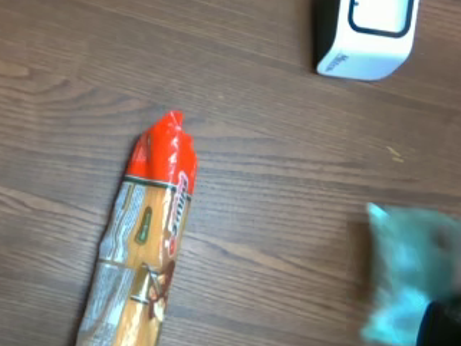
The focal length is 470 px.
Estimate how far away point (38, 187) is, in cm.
44.2
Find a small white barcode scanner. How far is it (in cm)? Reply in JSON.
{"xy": [365, 13], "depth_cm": 47.7}
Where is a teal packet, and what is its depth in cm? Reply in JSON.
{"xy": [418, 236], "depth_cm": 47.4}
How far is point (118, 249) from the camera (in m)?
0.41
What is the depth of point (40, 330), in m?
0.42
